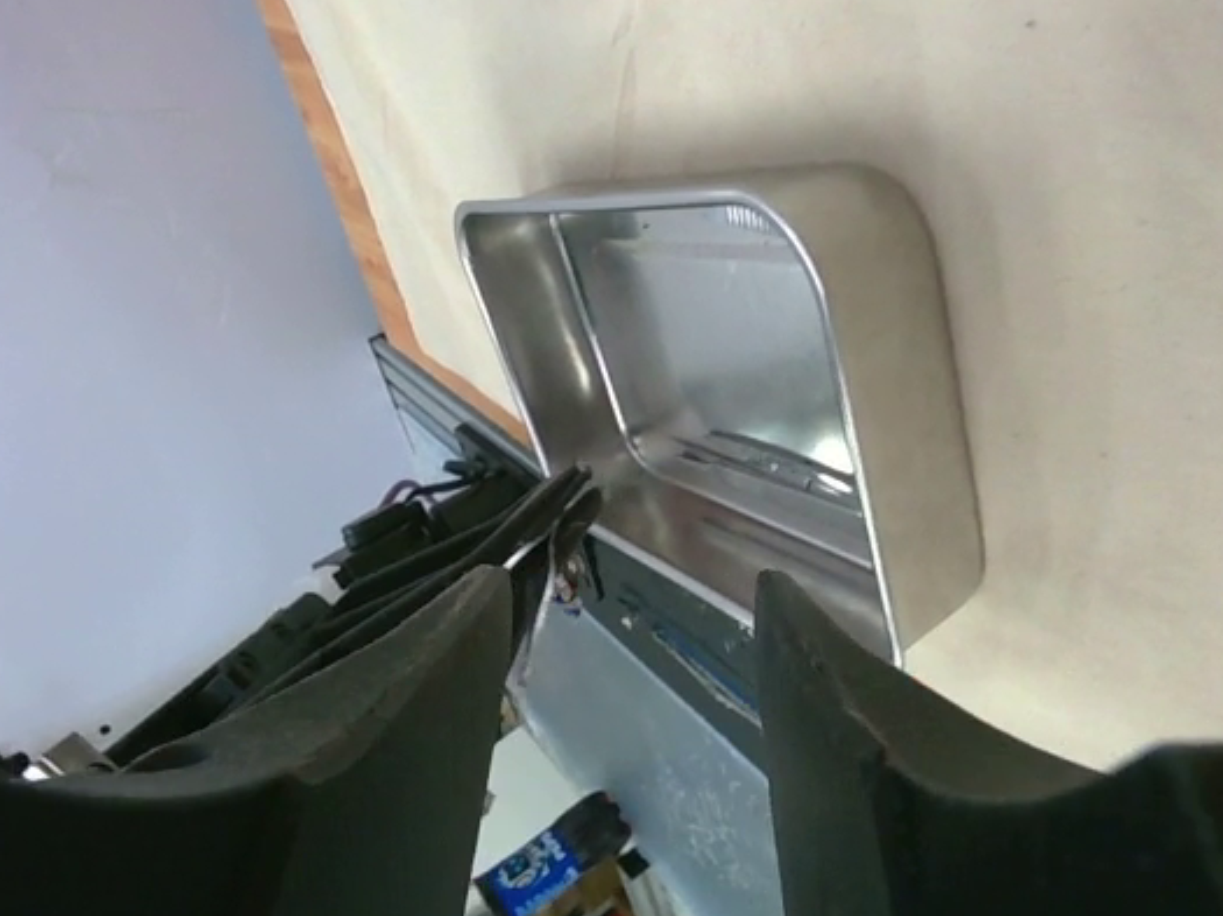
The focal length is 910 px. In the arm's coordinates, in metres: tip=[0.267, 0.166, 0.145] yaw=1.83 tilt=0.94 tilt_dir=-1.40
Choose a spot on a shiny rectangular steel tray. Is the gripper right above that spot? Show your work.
Shiny rectangular steel tray: at (725, 341)
Spot straight below the gripper: (1102, 322)
Gap right in the picture: about -0.132 m
Gap up in the picture: about -0.087 m
Picture right, in the arm's axes = (cos(yaw), sin(yaw)) = (cos(1.83), sin(1.83)) = (-0.256, 0.967)
Picture up, in the arm's axes = (-sin(yaw), cos(yaw)) = (-0.967, -0.256)
Move = gap right * picture right + gap up * picture up = -0.132 * (-0.256, 0.967) + (-0.087) * (-0.967, -0.256) = (0.118, -0.105) m
New position = tip + move = (0.267, 0.166) + (0.118, -0.105) = (0.385, 0.061) m
Distance to move = sqrt(0.118^2 + (-0.105)^2) = 0.158 m
Lined up (within 0.02 m)? 0.158 >= 0.02, so no
